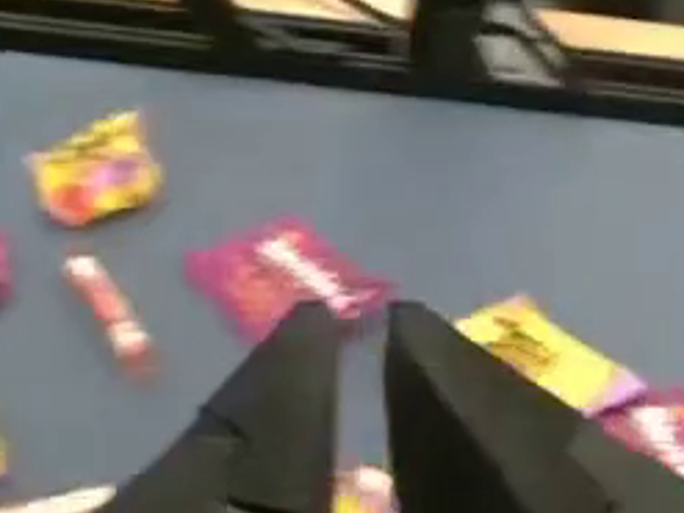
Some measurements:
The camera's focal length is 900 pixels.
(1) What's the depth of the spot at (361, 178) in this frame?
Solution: 51.1 centimeters.
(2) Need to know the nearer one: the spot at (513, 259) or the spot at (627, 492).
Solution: The spot at (627, 492).
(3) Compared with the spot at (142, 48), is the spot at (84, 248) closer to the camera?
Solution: Yes.
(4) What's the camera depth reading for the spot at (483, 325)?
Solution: 42.0 centimeters.
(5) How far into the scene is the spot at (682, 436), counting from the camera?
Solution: 38.5 centimeters.
